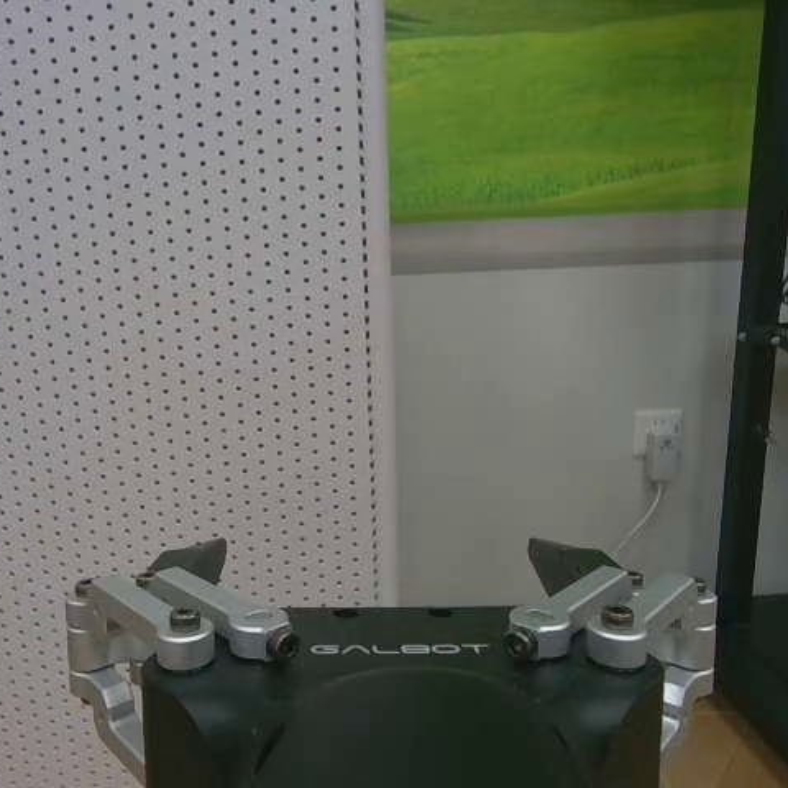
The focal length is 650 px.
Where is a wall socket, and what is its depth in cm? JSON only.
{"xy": [665, 419], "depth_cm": 115.5}
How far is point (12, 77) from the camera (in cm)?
55.2
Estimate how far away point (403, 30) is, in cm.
103.7
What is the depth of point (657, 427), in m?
1.157
